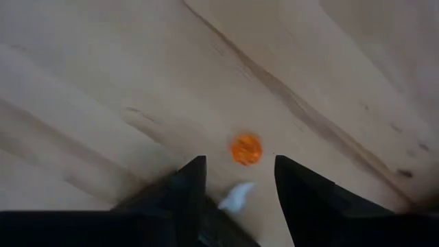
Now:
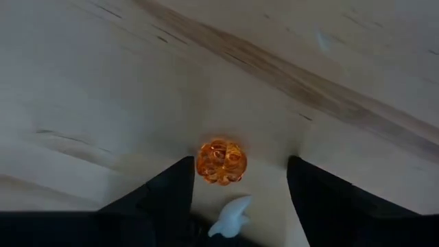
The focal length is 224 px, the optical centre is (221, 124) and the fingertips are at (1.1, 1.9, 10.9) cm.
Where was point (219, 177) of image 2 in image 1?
[243, 158]
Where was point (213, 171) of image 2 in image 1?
[241, 154]
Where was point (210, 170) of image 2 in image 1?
[236, 153]
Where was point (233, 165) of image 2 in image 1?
[252, 151]
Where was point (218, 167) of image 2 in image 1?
[242, 152]
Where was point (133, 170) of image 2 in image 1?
[177, 149]
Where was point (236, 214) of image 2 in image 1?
[241, 195]
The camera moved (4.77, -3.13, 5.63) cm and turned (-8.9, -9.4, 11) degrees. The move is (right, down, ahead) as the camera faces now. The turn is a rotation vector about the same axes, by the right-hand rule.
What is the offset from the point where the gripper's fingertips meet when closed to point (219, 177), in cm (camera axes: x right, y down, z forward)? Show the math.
In image 1: (243, 158)
Lens distortion: small
Without the rotation = (243, 158) rotated by (8.9, 9.4, -11) degrees = (283, 115)
Disparity in x = 283 - 219 = 64 px
Pixels from centre = 283 - 221 = 62 px
Depth = (focal length × move right - pixels from centre × move ahead) / disparity = (224 × 4.77 - 62 × 5.63) / 64 = (1068.48 - 349.06) / 64 = 719.42 / 64 = 11.2 cm
Right of the camera = (x - centre x) × depth / focal length = (219 - 221) × 11.2 / 224 = -0.1 cm
Down from the camera = (y - centre y) × depth / focal length = (177 - 124) × 11.2 / 224 = 2.6 cm
From the fingertips = (right, down, depth) - fingertips = (-0.1, 2.6, 11.2) - (1.1, 1.9, 10.9) = (-1.2, 0.7, 0.3) cm
If I closed now, would that point be between the fingertips? yes
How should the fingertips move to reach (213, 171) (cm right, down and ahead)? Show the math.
In image 1: (241, 154)
Lens distortion: small
Without the rotation = (241, 154) rotated by (8.9, 9.4, -11) degrees = (281, 111)
Disparity in x = 281 - 213 = 68 px
Pixels from centre = 281 - 221 = 60 px
Depth = (focal length × move right - pixels from centre × move ahead) / disparity = (224 × 4.77 - 60 × 5.63) / 68 = (1068.48 - 337.8) / 68 = 730.68 / 68 = 10.7 cm
Right of the camera = (x - centre x) × depth / focal length = (213 - 221) × 10.7 / 224 = -0.4 cm
Down from the camera = (y - centre y) × depth / focal length = (171 - 124) × 10.7 / 224 = 2.2 cm
From the fingertips = (right, down, depth) - fingertips = (-0.4, 2.2, 10.7) - (1.1, 1.9, 10.9) = (-1.5, 0.3, -0.2) cm
If I closed now, would that point be between the fingertips? yes
